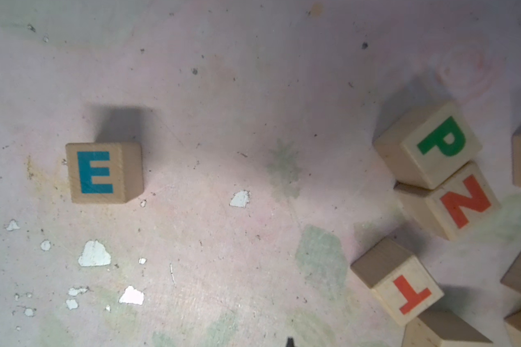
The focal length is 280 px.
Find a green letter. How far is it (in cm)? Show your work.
Position in the image: (448, 128)
Edges: (433, 131), (454, 155)
Apparent span = √((454 − 433)² + (155 − 131)²) = 32 px
Physical span ≈ 1.6 cm
Depth = focal length × physical span / apparent span = 280 × 1.6 / 32 = 14.0 cm
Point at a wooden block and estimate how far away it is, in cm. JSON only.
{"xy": [429, 144], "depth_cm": 13.5}
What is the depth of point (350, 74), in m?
0.156
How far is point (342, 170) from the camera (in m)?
0.167
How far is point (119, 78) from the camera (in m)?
0.159
